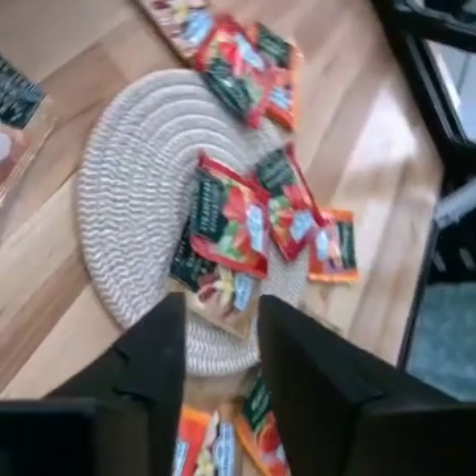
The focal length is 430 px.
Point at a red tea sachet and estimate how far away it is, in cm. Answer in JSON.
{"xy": [233, 66], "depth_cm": 30.3}
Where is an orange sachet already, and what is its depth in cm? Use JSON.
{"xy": [195, 421], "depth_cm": 24.6}
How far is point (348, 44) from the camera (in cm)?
45.8
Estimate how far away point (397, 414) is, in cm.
5.0
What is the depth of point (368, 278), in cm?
41.9
